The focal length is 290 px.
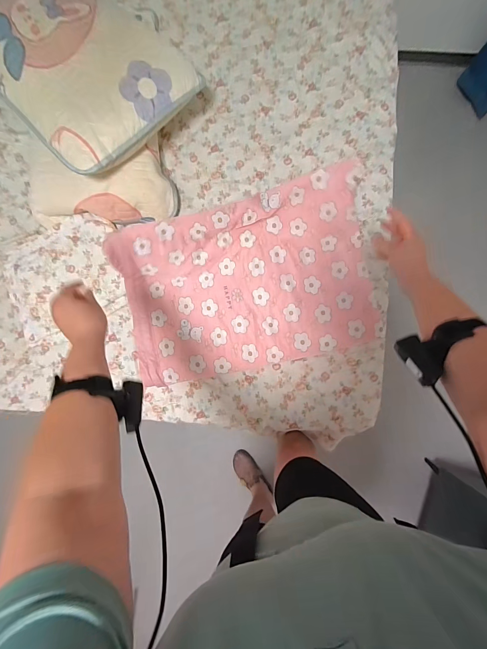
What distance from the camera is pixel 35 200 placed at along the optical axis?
85.4 cm

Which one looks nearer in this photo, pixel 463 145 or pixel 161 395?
pixel 161 395

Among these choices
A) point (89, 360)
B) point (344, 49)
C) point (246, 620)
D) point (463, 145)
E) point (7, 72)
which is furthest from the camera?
point (463, 145)

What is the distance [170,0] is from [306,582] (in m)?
1.370

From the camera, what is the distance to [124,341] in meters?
0.853

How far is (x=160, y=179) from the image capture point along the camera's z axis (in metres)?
0.794

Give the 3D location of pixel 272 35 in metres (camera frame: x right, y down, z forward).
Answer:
(0.086, -0.851, 0.868)

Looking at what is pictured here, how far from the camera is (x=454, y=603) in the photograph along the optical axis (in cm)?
18.8

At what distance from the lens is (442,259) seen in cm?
126.3

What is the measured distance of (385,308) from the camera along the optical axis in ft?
2.705

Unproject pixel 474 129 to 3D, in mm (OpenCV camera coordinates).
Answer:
(1044, -879, 1331)

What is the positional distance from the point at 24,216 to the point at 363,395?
1.120m

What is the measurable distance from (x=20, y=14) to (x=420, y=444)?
190.2cm

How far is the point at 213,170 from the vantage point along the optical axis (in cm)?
86.3

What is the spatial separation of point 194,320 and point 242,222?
0.943 feet

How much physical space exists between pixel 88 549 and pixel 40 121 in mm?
881

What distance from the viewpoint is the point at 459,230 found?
3.873 feet

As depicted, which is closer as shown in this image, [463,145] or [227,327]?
[227,327]

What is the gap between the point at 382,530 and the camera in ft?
0.860

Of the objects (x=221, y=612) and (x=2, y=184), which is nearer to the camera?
(x=221, y=612)

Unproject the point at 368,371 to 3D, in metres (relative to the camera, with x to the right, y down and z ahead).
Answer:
(0.349, 0.131, 0.827)

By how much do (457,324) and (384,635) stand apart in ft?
1.124

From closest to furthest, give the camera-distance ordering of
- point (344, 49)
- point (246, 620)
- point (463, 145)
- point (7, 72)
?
point (246, 620), point (7, 72), point (344, 49), point (463, 145)
